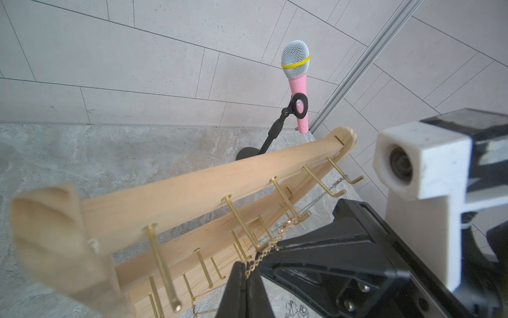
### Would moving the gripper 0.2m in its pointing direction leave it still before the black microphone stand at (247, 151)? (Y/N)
Y

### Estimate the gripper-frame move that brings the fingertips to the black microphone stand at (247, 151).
0.003m to the right / 0.109m down / 0.415m forward

